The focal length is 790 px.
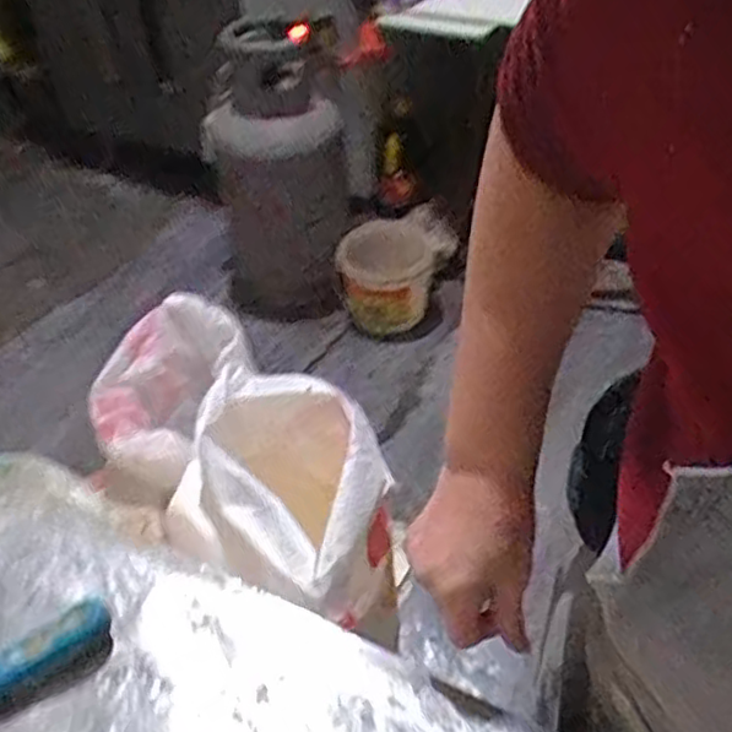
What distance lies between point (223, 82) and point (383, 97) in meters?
0.418

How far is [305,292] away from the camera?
192.0 centimetres

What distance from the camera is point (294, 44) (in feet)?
5.337

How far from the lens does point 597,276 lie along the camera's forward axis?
48.4 cm

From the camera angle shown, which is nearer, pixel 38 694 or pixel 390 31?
pixel 38 694

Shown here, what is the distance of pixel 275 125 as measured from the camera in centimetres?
168.5

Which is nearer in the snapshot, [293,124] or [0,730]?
[0,730]

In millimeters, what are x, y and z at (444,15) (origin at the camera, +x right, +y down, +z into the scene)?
(177, -790, 1828)

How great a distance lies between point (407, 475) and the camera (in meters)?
1.545

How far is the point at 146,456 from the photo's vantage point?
1144 mm

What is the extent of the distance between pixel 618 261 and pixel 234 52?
127.7cm

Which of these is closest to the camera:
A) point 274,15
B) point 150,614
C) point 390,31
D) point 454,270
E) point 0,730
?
point 0,730

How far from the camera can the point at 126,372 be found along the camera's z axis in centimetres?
123.8

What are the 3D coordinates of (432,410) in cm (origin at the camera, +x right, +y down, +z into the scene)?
(14.3, 9.7, 171.0)

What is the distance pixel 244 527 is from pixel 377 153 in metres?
1.288

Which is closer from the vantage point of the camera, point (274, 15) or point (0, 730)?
point (0, 730)

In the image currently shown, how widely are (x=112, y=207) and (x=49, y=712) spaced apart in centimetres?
230.7

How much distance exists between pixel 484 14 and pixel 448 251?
0.549 meters

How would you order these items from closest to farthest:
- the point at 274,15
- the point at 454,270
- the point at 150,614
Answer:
the point at 150,614 < the point at 274,15 < the point at 454,270

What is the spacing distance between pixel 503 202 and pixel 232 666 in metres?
0.330

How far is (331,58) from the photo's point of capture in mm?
1705

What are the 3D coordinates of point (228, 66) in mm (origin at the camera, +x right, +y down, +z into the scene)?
(-275, -596, 1604)

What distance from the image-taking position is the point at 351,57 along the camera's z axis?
5.708ft
